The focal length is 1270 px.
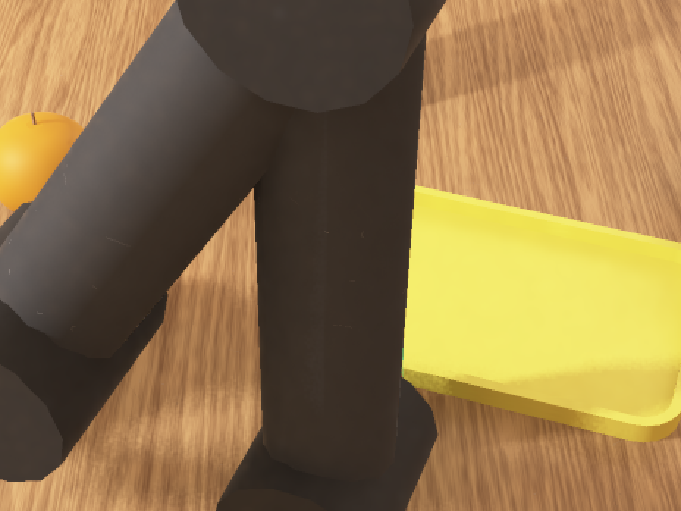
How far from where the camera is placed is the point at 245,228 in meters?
0.991

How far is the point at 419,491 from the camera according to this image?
795mm

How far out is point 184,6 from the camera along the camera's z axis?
1.397 ft

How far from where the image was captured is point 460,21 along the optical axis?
1223 mm

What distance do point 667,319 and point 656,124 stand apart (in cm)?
25.1

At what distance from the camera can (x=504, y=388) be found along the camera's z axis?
83.8 cm

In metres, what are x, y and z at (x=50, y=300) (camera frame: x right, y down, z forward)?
(-0.114, 0.018, 0.509)

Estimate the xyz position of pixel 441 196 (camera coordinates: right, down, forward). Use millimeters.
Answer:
(79, -47, 993)

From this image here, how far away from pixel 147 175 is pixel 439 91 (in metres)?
0.691

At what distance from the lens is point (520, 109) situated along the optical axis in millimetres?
1110

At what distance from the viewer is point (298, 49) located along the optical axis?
16.50 inches

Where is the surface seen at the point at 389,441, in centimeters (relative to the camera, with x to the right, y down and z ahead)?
(2.3, 8.7, 59.5)

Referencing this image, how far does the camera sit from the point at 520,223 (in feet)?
3.217

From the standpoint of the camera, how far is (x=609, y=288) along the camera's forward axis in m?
0.929
